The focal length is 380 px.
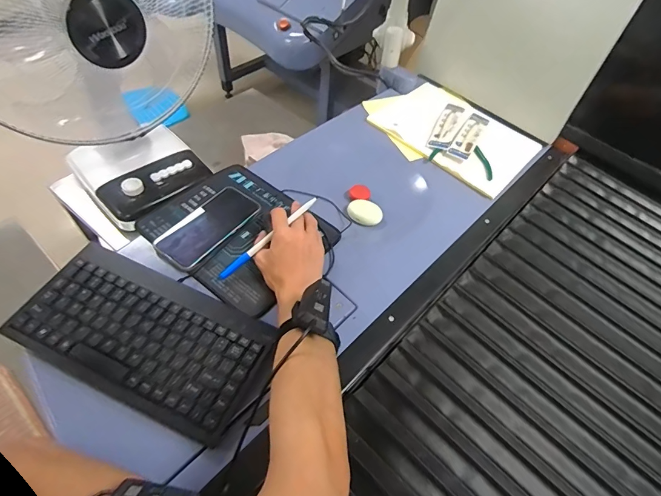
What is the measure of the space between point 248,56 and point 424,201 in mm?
1980

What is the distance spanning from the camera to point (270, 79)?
8.175 ft

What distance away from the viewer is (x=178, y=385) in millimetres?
438

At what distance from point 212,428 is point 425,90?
811 mm

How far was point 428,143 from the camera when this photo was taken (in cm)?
76.1

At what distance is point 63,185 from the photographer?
3.231 ft

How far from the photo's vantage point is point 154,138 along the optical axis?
3.382 ft

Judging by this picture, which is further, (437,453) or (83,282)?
(83,282)

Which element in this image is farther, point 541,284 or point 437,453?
point 541,284

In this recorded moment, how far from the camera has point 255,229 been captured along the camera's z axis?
605 millimetres

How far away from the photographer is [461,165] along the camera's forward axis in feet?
2.401

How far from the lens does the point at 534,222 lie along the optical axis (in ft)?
2.230

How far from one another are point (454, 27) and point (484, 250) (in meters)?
0.552

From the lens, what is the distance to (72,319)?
1.558ft

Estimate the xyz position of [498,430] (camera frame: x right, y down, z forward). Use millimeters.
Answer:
(208, 224, 459)

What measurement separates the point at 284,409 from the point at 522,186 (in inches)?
25.23

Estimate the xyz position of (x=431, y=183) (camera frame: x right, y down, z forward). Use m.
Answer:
(0.191, -0.122, 0.712)

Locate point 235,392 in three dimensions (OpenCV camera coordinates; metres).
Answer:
(-0.107, 0.165, 0.439)

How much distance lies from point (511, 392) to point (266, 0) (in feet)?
4.929

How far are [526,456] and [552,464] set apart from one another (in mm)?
30

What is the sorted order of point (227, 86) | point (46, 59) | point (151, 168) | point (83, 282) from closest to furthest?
point (83, 282) < point (46, 59) < point (151, 168) < point (227, 86)

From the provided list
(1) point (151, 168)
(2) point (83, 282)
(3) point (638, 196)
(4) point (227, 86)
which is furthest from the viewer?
(4) point (227, 86)

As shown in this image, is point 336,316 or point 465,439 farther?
point 336,316
